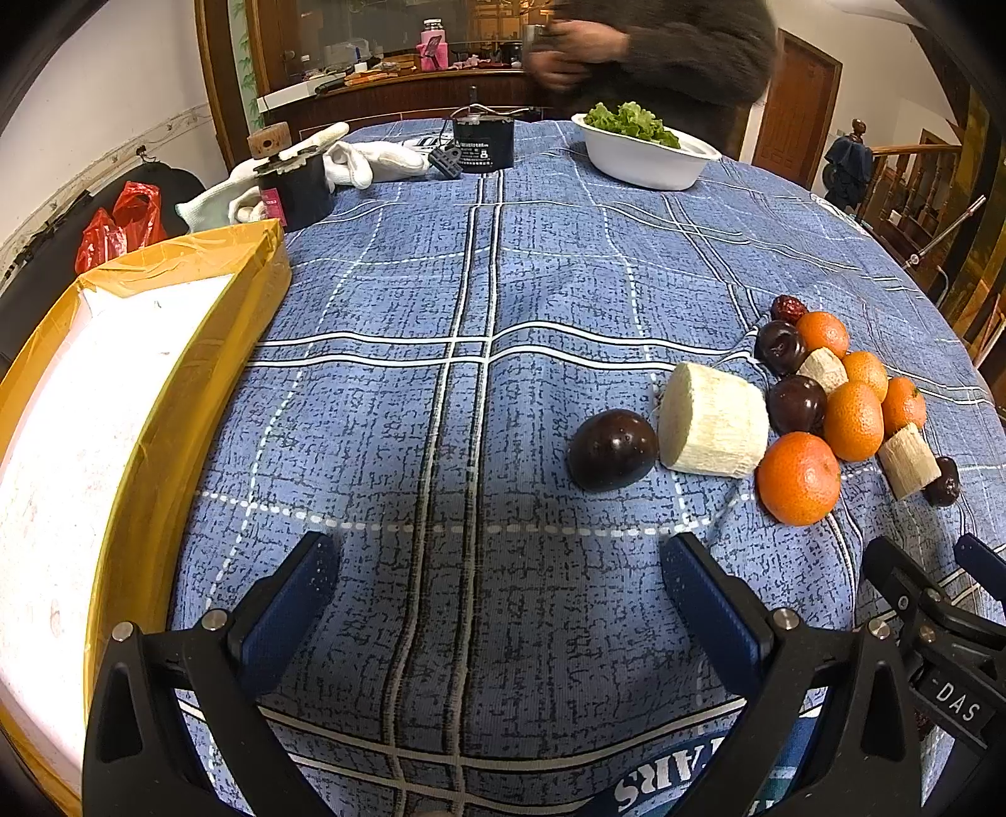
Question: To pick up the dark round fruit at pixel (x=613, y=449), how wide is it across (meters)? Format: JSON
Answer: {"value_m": 0.029}

